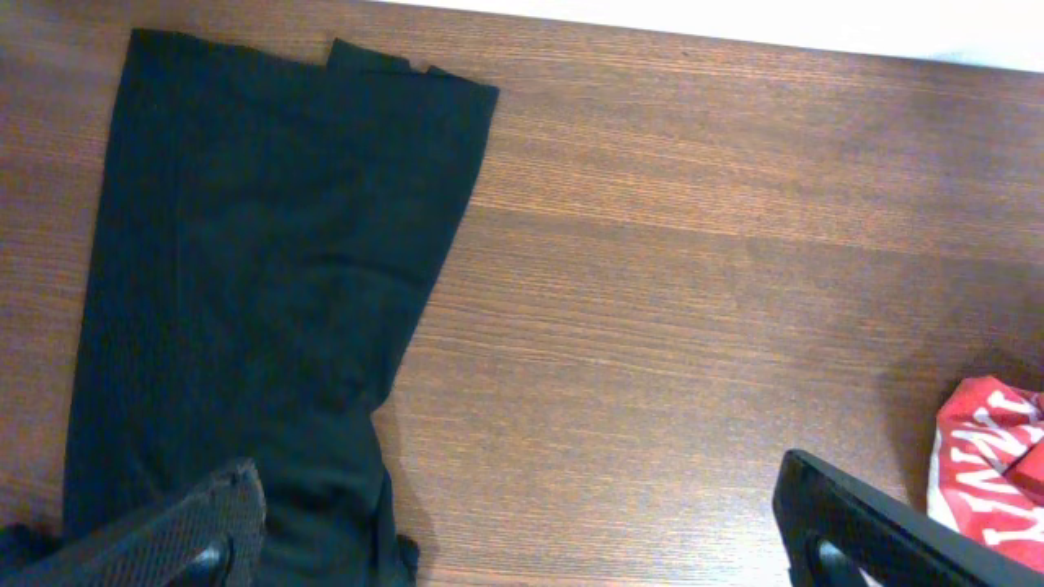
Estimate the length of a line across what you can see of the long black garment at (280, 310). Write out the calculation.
Actual size ≈ 22.7 cm
Opposite edges: (88, 279), (413, 333)
Size in pixels = √((413 - 88)² + (333 - 279)²) = 329 px
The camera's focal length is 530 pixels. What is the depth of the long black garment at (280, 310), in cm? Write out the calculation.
Depth = focal length × actual size / size in pixels = 530 × 22.7 / 329 = 36.6 cm
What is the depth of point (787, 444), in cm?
36.6
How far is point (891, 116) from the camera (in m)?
0.392
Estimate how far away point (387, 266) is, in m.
0.367
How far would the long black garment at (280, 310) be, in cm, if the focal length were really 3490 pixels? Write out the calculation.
Depth = focal length × actual size / size in pixels = 3490 × 22.7 / 329 = 240.8 cm
